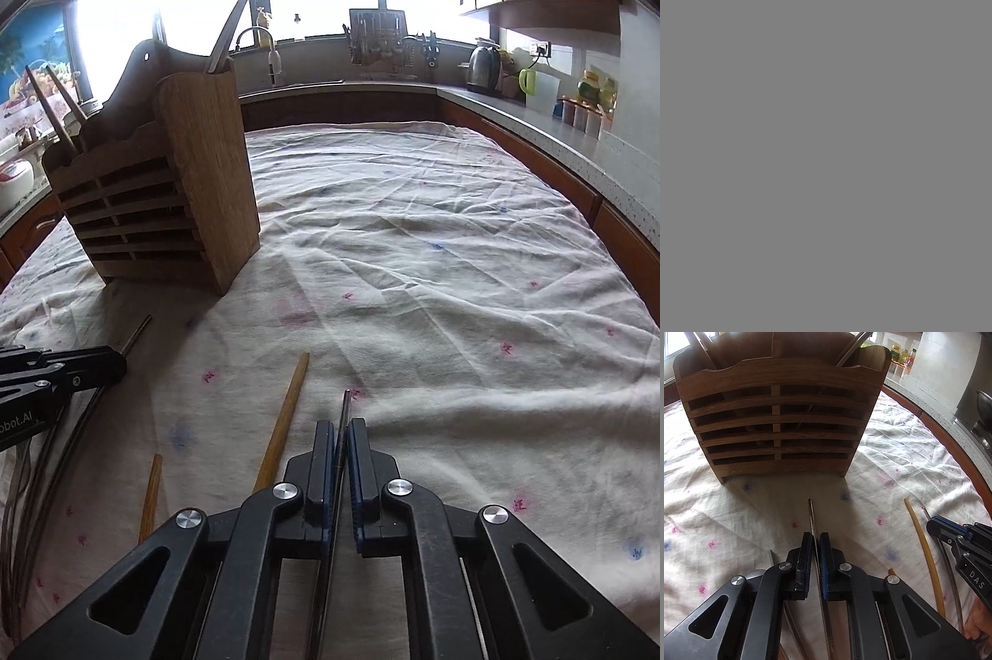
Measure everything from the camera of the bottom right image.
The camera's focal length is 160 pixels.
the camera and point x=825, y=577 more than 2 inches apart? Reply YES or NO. YES
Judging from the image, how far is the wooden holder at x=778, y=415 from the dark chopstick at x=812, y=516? 3.5 inches
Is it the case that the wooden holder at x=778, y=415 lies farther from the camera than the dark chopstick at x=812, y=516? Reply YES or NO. NO
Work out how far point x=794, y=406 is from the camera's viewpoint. 3.7 inches
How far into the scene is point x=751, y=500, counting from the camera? 5.3 inches
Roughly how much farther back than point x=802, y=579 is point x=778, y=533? 2.2 inches
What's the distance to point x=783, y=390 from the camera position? 3.2 inches
